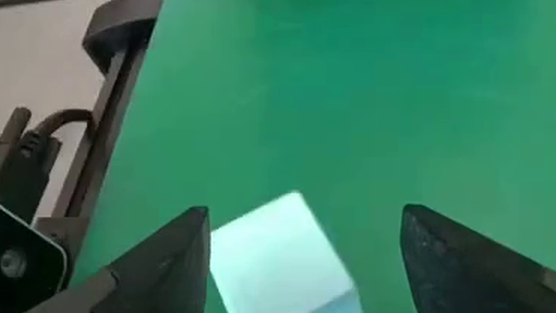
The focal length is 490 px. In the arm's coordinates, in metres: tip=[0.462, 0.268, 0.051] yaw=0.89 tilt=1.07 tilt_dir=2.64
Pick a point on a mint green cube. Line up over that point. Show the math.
Mint green cube: at (285, 282)
Going straight down, the gripper lands at: (315, 246)
Error right in the picture ≈ -0.008 m
Error up in the picture ≈ -0.009 m
Picture right, in the arm's axes = (cos(yaw), sin(yaw)) = (cos(0.89), sin(0.89)) = (0.629, 0.777)
Picture up, in the arm's axes = (-sin(yaw), cos(yaw)) = (-0.777, 0.629)
Move = error right * picture right + error up * picture up = -0.008 * (0.629, 0.777) + (-0.009) * (-0.777, 0.629) = (0.002, -0.012) m
Target = tip + move = (0.462, 0.268) + (0.002, -0.012) = (0.464, 0.256) m
Length of the move = sqrt(0.002^2 + (-0.012)^2) = 0.012 m
Already lined up (within 0.02 m)? 0.012 < 0.02, so yes
